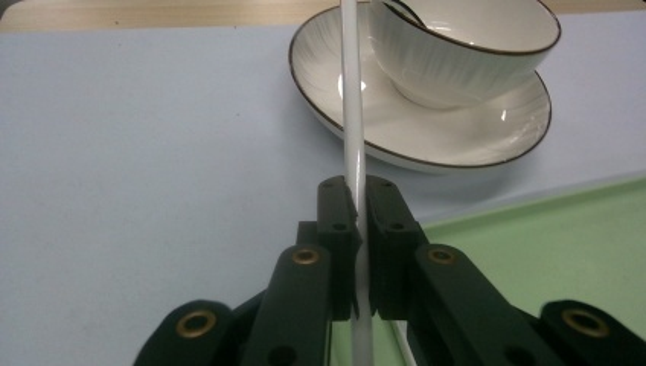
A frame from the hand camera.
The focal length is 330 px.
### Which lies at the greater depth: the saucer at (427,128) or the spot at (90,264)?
saucer at (427,128)

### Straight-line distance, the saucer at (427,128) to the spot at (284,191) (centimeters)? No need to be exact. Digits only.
11

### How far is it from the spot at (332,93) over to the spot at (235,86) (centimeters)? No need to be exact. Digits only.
7

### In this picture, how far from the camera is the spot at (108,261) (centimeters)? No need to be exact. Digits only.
15

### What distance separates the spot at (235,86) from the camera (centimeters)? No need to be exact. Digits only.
24

